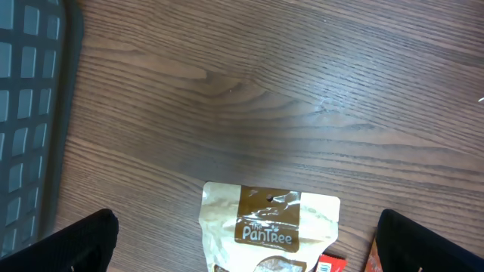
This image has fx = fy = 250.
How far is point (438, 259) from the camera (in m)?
0.061
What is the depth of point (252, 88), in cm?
26.6
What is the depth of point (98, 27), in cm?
27.0
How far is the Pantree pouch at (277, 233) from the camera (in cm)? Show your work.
True span ≈ 15.3 cm
Opposite edges: (201, 226), (335, 239)
Span in pixels = √((335 − 201)² + (239 − 226)²) = 135 px
Distance from the camera = focal length × true span ÷ span in pixels = 250 × 15.3 ÷ 135 = 28.3 cm
